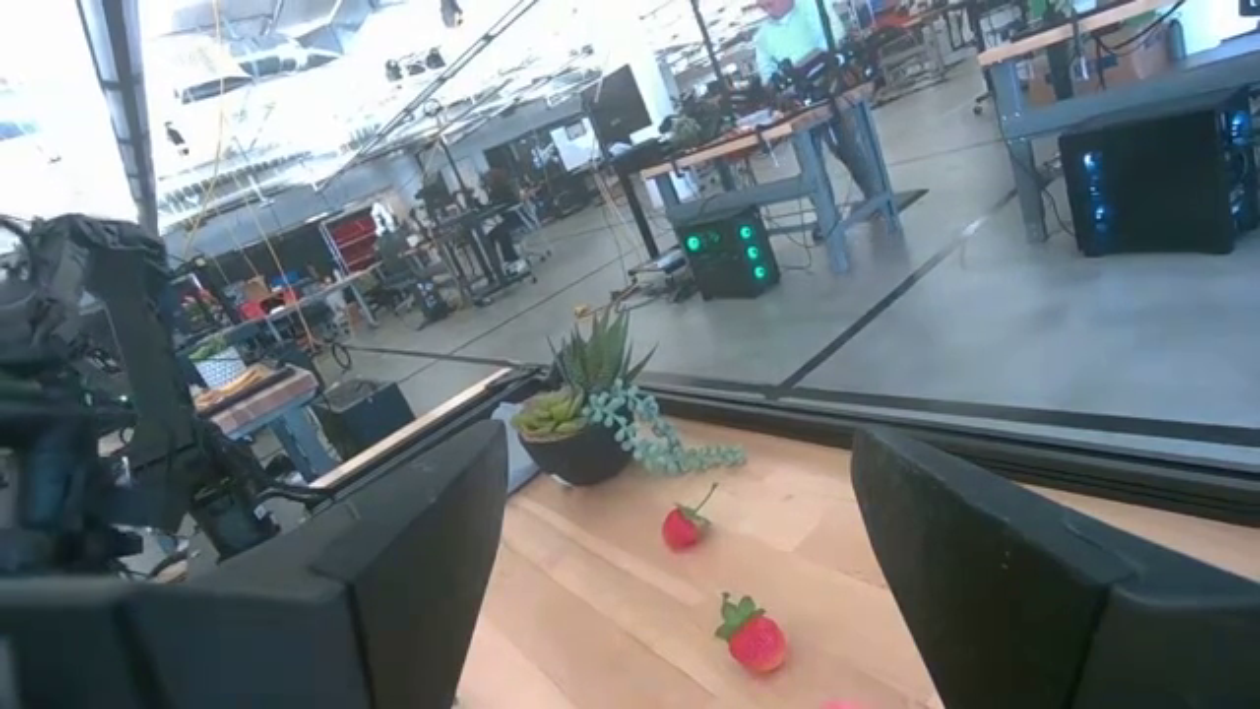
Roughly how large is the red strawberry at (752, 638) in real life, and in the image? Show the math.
True size ≈ 3.7 cm
Edge pixels: (722, 608), (778, 664)
Apparent size = √((778 − 722)² + (664 − 608)²) = 79 px
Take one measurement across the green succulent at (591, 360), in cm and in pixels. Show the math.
True size ≈ 6.6 cm
Edge pixels: (565, 379), (627, 336)
Apparent size = √((627 − 565)² + (379 − 336)²) = 75 px
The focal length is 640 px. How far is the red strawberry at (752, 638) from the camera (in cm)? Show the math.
Distance from the camera = focal length × true size ÷ apparent size = 640 × 3.7 ÷ 79 = 30.0 cm
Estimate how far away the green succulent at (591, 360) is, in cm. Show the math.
Distance from the camera = focal length × true size ÷ apparent size = 640 × 6.6 ÷ 75 = 56.3 cm
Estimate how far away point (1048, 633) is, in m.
0.064
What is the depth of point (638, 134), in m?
3.458
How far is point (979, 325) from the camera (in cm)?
243.1
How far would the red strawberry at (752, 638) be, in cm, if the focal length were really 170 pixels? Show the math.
Distance from the camera = focal length × true size ÷ apparent size = 170 × 3.7 ÷ 79 = 8.0 cm
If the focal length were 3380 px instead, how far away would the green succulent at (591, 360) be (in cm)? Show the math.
Distance from the camera = focal length × true size ÷ apparent size = 3380 × 6.6 ÷ 75 = 297.4 cm
